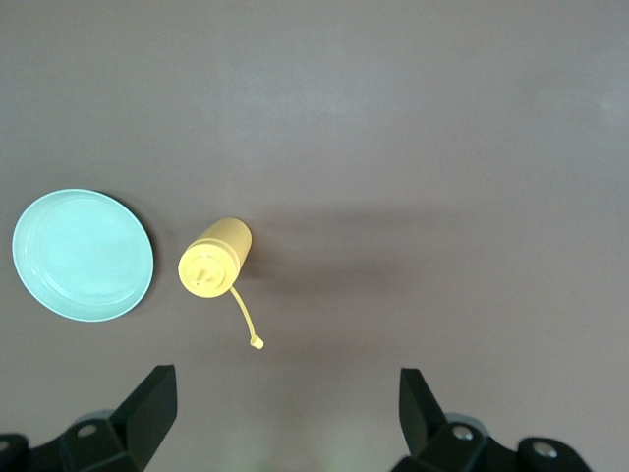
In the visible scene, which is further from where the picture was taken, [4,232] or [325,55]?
[4,232]

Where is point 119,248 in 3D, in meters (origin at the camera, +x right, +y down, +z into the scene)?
(-0.293, 0.016, 0.561)

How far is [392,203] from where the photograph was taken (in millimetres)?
566

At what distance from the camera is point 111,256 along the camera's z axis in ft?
1.851

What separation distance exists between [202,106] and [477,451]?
53.2cm

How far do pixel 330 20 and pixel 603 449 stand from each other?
85.3 cm

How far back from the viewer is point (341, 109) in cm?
53.5

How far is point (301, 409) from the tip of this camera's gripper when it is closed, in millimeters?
529

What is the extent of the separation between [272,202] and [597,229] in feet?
1.648

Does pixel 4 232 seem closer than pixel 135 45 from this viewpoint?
No

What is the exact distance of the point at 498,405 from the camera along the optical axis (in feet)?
2.131

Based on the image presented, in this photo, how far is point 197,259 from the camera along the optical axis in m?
0.403

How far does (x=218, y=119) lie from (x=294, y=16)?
17.2 centimetres

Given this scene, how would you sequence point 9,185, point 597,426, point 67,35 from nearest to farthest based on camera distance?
point 67,35
point 9,185
point 597,426

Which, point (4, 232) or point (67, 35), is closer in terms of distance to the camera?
point (67, 35)

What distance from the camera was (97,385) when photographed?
24.38 inches

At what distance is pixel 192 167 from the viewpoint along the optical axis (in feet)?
1.794

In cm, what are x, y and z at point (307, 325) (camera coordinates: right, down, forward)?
(-1.5, 14.1, 60.6)

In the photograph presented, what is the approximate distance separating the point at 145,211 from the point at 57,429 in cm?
41.2

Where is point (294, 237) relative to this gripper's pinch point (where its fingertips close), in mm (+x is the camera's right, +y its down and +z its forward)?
(-23, -60, 410)

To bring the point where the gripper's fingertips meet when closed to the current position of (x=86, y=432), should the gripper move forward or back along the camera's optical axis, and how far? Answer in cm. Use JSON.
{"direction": "back", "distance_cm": 6.1}

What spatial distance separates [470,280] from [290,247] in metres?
0.287

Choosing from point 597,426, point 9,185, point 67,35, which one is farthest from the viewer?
point 597,426

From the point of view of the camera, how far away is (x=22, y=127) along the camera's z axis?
52.8 cm

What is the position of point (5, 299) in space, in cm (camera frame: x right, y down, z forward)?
(-48.1, 9.6, 58.2)

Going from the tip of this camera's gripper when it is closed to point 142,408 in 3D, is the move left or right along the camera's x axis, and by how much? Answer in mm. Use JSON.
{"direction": "left", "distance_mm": 45}

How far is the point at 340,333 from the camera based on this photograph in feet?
2.003
